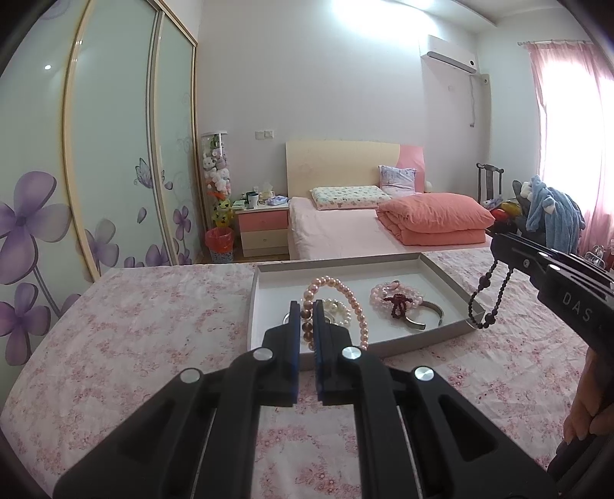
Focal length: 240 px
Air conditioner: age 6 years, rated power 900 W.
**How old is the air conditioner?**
The air conditioner is 6 years old.

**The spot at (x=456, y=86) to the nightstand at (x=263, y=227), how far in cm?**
292cm

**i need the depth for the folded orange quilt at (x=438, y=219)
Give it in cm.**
119cm

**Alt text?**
Dark beads hang from a black gripper near a jewelry tray in a bedroom.

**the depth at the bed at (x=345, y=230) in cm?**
149cm

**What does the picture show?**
A gripper holds a string of dark beads beside a grey tray of jewelry on a pink floral surface, with a bed, nightstand and flower-decorated wardrobe behind.

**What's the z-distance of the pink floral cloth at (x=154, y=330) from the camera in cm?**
29cm

